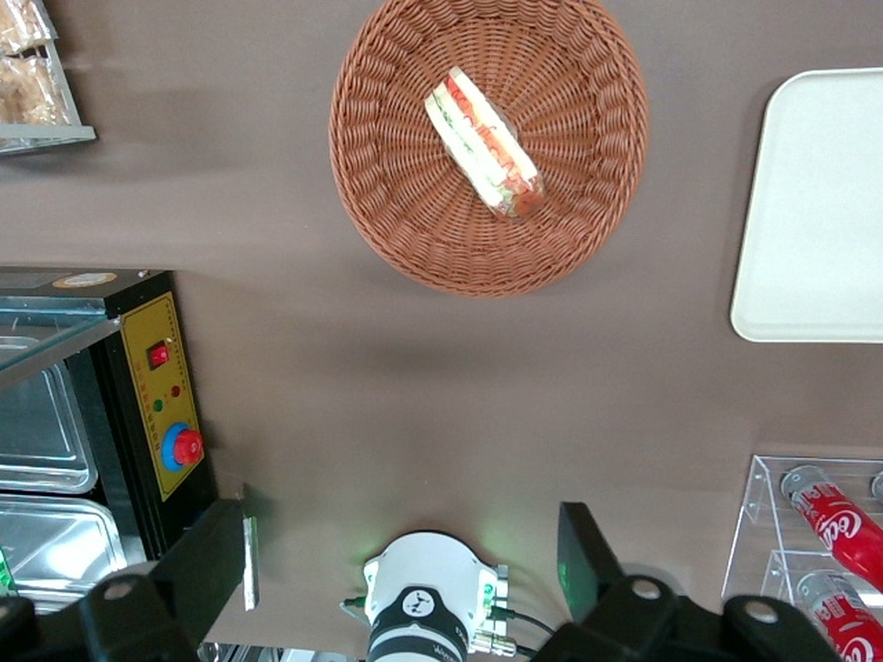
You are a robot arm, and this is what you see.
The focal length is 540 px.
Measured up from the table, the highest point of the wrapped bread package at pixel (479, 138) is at 129 mm.
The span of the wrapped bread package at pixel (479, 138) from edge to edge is 53 mm.
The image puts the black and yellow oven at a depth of 586 mm.
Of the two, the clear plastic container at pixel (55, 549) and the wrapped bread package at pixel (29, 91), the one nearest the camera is the wrapped bread package.
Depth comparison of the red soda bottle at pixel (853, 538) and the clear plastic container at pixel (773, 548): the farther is the clear plastic container.
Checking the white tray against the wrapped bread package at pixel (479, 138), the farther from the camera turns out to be the white tray.
